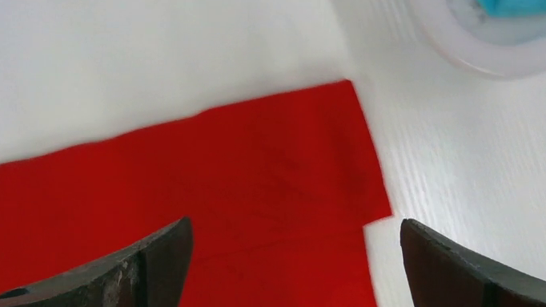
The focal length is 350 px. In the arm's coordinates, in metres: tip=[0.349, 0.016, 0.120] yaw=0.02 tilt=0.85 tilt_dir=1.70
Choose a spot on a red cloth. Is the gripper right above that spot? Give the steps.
Red cloth: at (261, 167)
Going straight down, the gripper lands at: (315, 202)
Error right in the image ≈ -0.040 m
Error up in the image ≈ 0.025 m
Image right, in the arm's axes = (cos(yaw), sin(yaw)) = (cos(0.02), sin(0.02)) = (1.000, 0.020)
Image up, in the arm's axes = (-sin(yaw), cos(yaw)) = (-0.020, 1.000)
Move = error right * image right + error up * image up = -0.040 * (1.000, 0.020) + 0.025 * (-0.020, 1.000) = (-0.041, 0.024) m
Target = tip + move = (0.349, 0.016) + (-0.041, 0.024) = (0.308, 0.040) m
Distance to move = sqrt((-0.041)^2 + 0.024^2) = 0.048 m
Lined up (within 0.02 m)? 0.048 >= 0.02, so no
